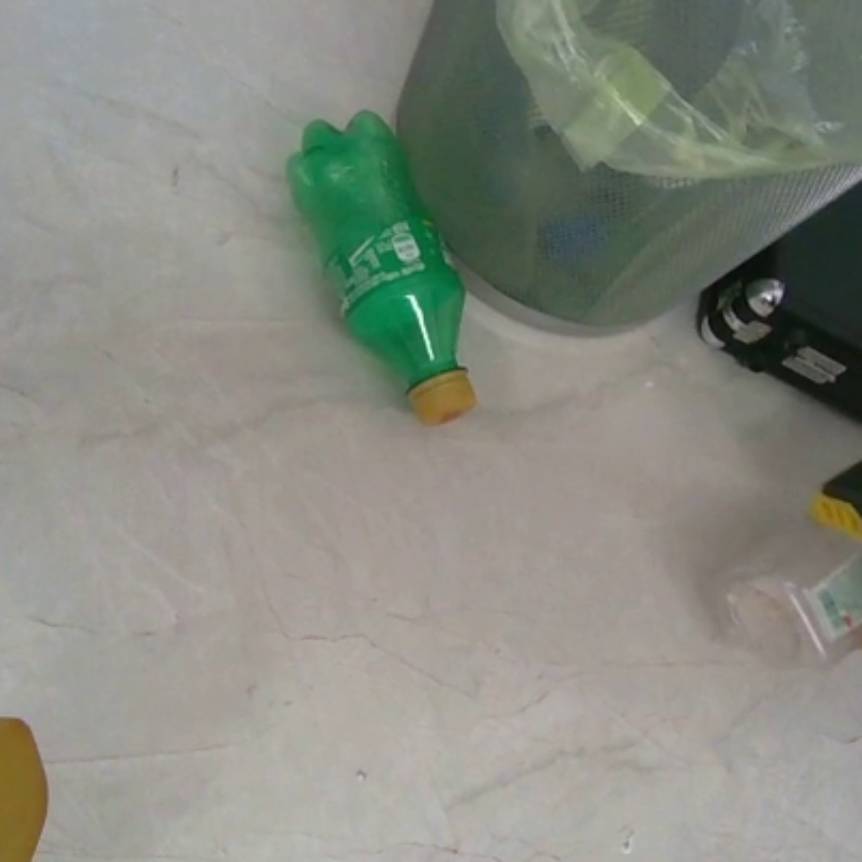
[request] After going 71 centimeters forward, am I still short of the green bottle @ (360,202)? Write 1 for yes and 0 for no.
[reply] 0
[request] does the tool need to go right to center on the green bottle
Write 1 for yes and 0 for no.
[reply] 0
